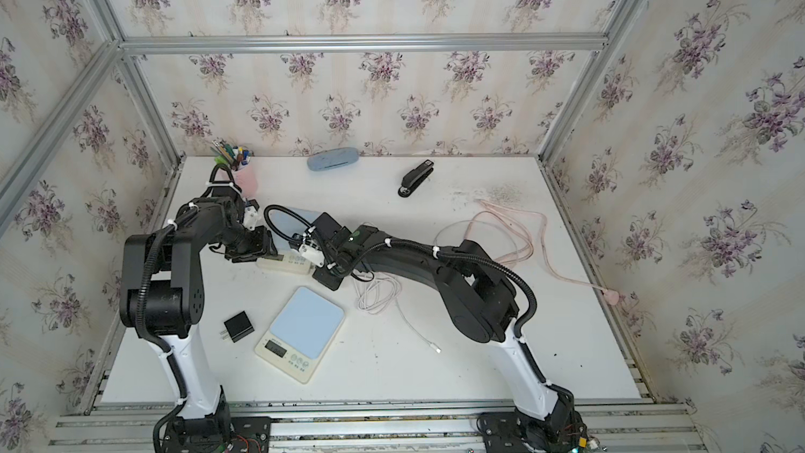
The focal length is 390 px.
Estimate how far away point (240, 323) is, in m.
0.867
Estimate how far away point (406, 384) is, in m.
0.807
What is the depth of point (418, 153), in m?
1.254
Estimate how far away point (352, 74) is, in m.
1.057
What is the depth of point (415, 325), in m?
0.887
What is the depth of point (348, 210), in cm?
114.7
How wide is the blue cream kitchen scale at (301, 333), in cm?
13.6
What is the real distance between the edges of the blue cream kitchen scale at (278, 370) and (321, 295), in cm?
17.8
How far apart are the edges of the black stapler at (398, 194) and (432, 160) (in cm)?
15.2
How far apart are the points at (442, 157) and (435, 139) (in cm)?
6.4
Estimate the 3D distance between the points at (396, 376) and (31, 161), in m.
0.787
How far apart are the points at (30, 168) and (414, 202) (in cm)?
85.9
